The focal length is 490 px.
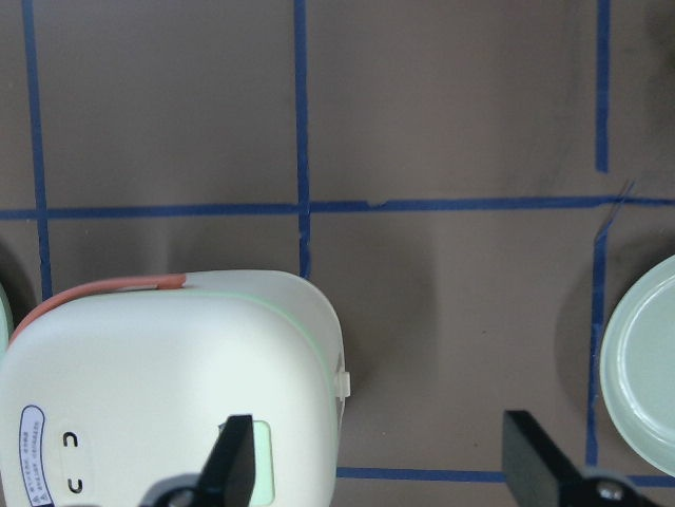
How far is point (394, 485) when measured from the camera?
43.6 cm

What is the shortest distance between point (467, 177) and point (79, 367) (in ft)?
1.013

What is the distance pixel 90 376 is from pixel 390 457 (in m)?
0.276

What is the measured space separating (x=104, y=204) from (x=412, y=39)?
0.303 m

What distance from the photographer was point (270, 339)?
0.259 metres

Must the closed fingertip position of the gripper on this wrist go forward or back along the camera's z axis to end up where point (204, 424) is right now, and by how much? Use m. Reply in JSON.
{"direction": "forward", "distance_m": 0.091}

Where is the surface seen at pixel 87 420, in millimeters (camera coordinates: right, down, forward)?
(-136, 90, 257)

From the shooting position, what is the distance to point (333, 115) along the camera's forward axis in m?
0.410

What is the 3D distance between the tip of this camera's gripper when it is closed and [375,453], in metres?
0.301

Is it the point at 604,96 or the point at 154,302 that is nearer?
the point at 154,302

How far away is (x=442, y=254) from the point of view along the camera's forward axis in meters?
0.412

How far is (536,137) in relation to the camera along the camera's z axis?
396 millimetres

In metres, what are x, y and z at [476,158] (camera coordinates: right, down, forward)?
(0.109, -0.075, 0.402)

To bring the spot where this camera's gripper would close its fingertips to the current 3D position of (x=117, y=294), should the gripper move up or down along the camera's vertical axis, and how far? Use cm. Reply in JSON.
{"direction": "up", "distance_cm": 3.5}

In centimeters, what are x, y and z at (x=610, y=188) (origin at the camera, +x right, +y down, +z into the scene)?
(21.6, -5.0, 39.5)

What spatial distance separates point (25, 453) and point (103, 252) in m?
0.217

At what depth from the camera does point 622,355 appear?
393mm

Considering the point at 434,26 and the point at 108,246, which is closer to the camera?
the point at 434,26

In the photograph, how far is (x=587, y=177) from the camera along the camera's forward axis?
1.298 feet

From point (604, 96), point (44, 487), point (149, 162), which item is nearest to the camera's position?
point (44, 487)

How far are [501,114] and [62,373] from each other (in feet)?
1.170

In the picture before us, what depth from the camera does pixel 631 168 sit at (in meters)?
0.392

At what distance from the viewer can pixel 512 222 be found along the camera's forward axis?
0.405 meters

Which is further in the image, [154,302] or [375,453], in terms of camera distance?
[375,453]

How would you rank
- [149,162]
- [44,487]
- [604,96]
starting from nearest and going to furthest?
[44,487]
[604,96]
[149,162]

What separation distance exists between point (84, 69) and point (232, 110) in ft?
0.450

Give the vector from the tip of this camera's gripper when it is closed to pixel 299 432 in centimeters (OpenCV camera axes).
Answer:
(-3.4, 3.5, 9.6)
